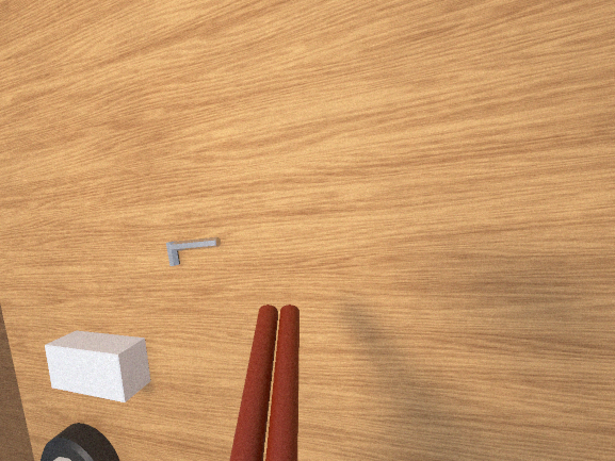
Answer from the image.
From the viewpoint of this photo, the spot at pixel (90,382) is 21.5cm away.
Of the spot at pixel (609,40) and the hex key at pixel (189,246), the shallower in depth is the spot at pixel (609,40).
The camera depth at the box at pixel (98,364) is 20.9cm.
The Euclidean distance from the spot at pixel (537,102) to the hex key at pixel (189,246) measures 23.7cm.
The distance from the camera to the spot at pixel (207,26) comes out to 17.3cm.
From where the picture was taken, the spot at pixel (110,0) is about 19.0cm away.
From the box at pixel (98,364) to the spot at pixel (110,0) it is 29.6cm.
